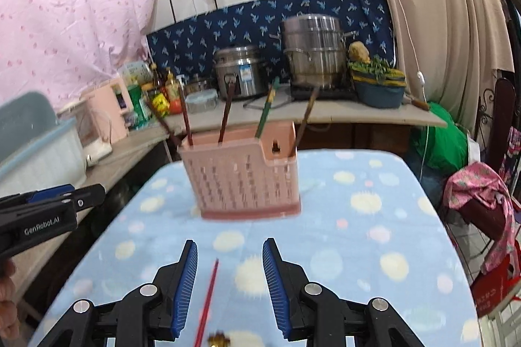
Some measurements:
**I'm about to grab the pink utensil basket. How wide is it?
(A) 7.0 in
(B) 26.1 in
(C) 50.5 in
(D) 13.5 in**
A

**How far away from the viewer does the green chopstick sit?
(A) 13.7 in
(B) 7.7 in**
A

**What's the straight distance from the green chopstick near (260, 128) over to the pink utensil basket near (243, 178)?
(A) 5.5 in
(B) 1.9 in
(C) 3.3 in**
C

